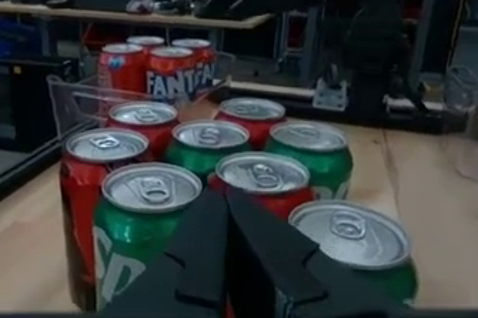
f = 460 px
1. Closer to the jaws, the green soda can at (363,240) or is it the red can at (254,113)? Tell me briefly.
Closest is the green soda can.
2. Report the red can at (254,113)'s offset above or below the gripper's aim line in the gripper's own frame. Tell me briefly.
Move the gripper 59 mm down.
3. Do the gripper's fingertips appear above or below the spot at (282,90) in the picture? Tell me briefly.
In the picture, the gripper's fingertips are below the spot at (282,90).
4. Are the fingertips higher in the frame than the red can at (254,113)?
No.
